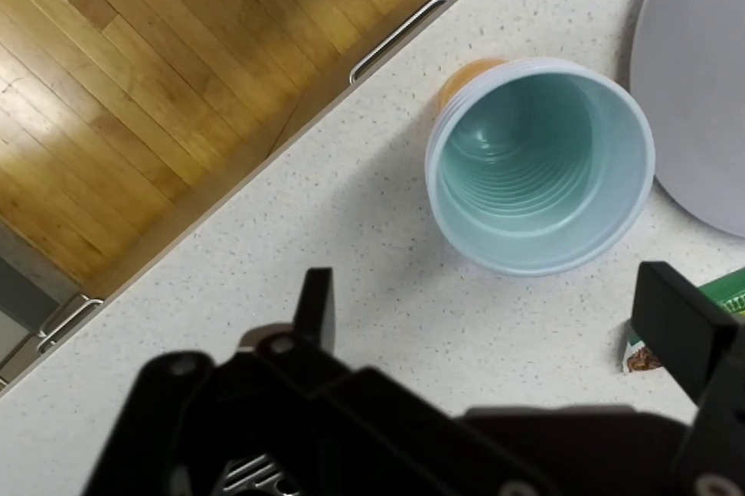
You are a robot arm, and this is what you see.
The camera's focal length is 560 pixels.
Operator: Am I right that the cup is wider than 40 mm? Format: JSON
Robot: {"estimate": true}
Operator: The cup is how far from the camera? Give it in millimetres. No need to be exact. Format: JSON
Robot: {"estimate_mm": 324}
